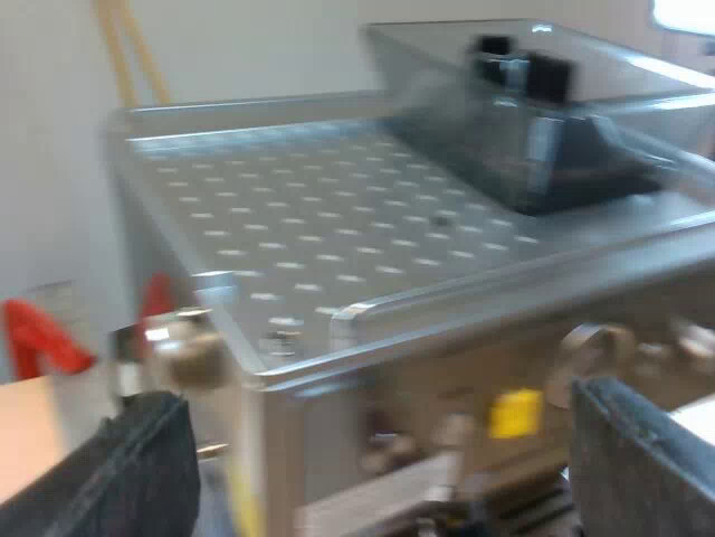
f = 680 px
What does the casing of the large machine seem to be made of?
It seems to be made of shiny metal, probably stainless steel.

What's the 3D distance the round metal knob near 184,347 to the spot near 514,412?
13.5 centimetres

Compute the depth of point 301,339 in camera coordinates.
22.6 centimetres

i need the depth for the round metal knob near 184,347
26.8 centimetres

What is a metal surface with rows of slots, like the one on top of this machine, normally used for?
It usually lets liquid drain or air pass through while things rest on top.

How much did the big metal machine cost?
Can't tell from the photo.

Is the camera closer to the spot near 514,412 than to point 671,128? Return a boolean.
true

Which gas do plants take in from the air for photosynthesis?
Carbon dioxide.

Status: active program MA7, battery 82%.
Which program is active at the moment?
The active program is MA7.

